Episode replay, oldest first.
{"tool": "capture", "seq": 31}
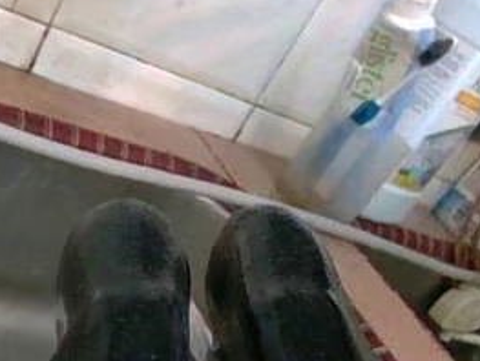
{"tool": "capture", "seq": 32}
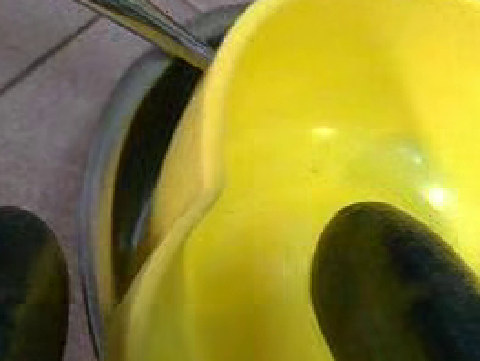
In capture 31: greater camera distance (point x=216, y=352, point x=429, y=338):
point x=429, y=338
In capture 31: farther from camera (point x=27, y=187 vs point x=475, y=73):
point x=475, y=73
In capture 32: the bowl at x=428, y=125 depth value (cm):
17.0
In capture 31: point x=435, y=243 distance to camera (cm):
70.3
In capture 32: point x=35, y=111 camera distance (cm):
16.7
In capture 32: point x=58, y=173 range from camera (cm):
16.0
